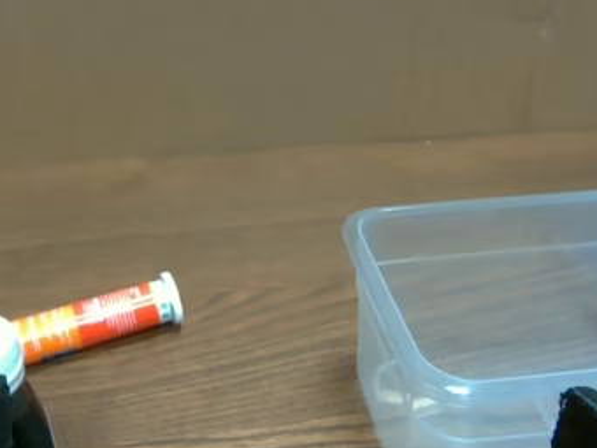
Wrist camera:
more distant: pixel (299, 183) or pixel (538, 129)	pixel (538, 129)
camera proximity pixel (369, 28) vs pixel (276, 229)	pixel (276, 229)
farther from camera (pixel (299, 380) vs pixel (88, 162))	pixel (88, 162)
